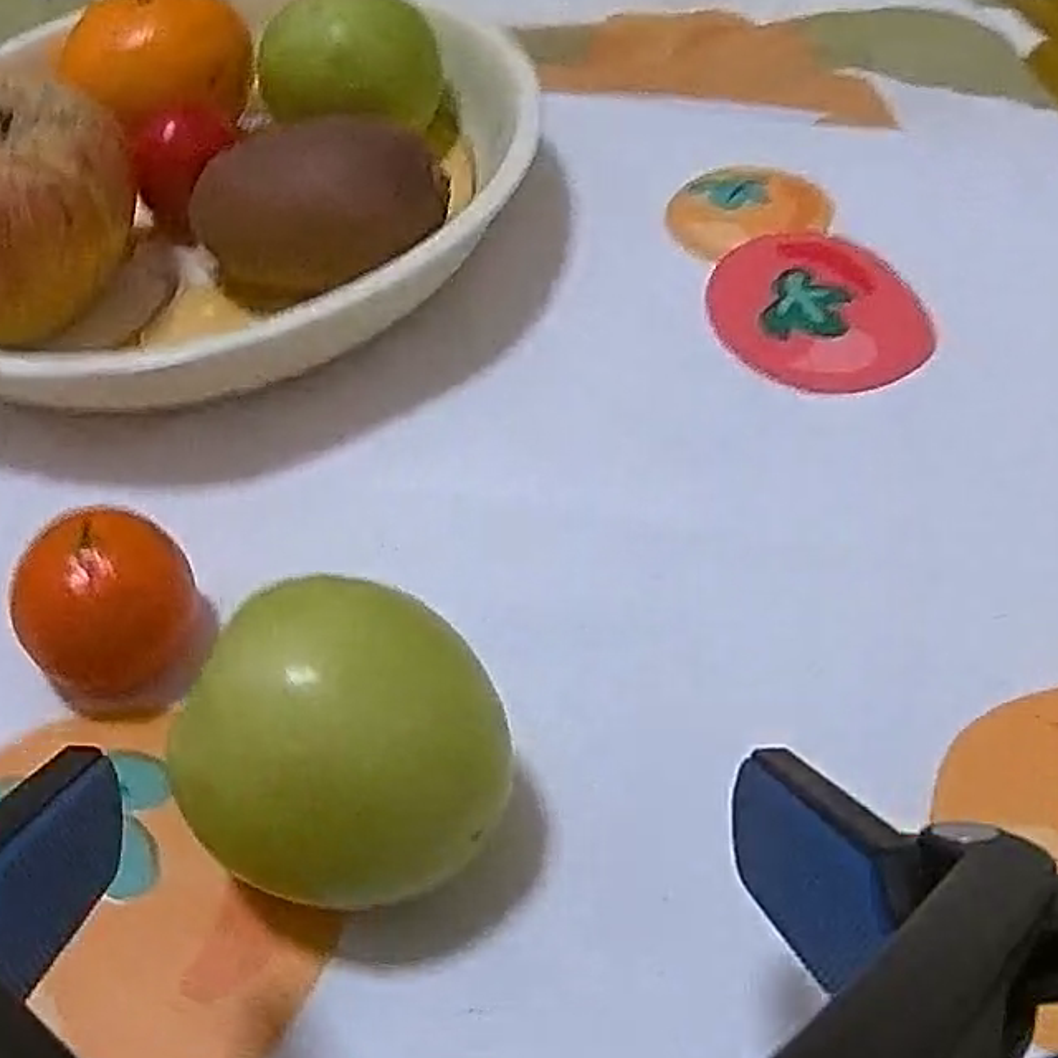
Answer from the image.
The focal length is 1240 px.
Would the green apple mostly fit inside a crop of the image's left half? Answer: yes
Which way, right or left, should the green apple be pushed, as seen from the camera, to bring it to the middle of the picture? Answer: right
